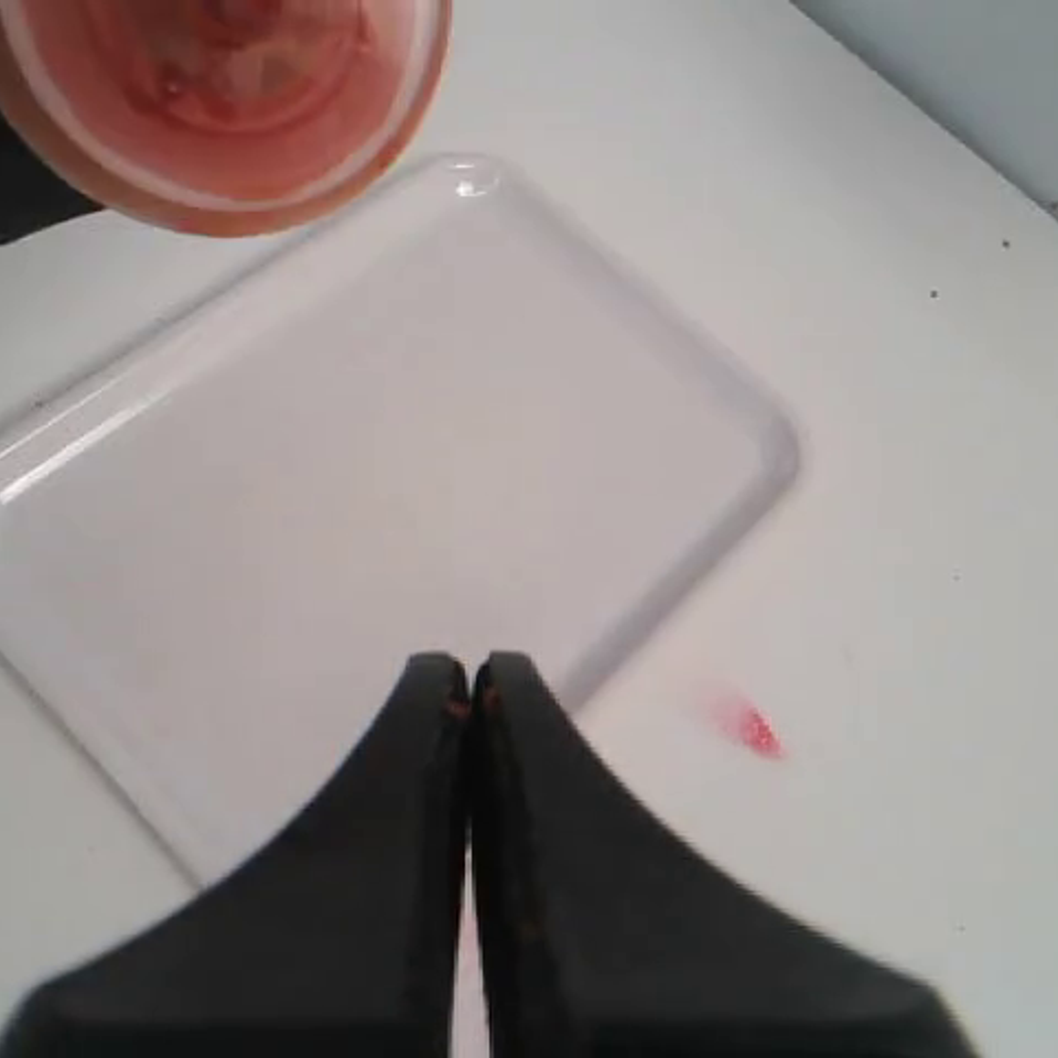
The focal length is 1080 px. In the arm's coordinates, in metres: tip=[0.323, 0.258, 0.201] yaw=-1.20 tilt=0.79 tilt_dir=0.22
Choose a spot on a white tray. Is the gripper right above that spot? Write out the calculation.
White tray: at (437, 430)
Going straight down, the gripper lands at: (323, 903)
Offset right in the picture ≈ 0.031 m
Offset up in the picture ≈ 0.161 m
Picture right, in the arm's axes = (cos(yaw), sin(yaw)) = (cos(-1.20), sin(-1.20)) = (0.362, -0.932)
Picture up, in the arm's axes = (-sin(yaw), cos(yaw)) = (0.932, 0.362)
Move = offset right × picture right + offset up × picture up = 0.031 × (0.362, -0.932) + 0.161 × (0.932, 0.362) = (0.161, 0.029) m
Target = tip + move = (0.323, 0.258) + (0.161, 0.029) = (0.484, 0.287) m
Distance to move = √(0.161² + 0.029²) = 0.164 m
Lined up (within 0.02 m)? 0.164 ≥ 0.02, so no
